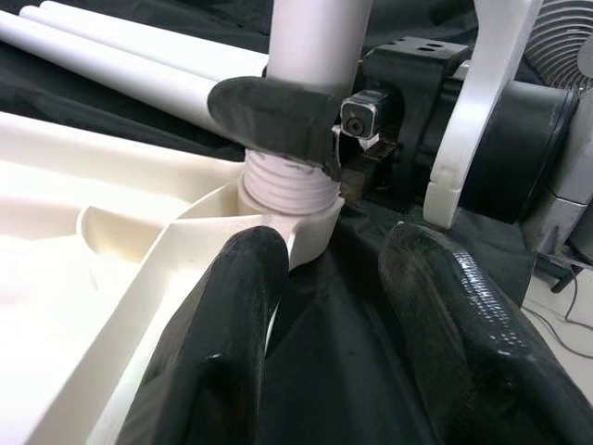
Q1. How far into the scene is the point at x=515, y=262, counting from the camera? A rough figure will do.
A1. around 9 inches

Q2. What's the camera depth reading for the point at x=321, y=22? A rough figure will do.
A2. around 5 inches

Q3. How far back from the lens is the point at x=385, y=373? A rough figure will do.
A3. around 6 inches

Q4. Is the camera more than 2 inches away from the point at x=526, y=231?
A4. yes

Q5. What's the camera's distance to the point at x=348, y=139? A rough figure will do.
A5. around 5 inches

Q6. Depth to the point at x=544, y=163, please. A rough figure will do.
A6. around 4 inches

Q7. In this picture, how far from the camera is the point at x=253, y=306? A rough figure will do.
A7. around 3 inches

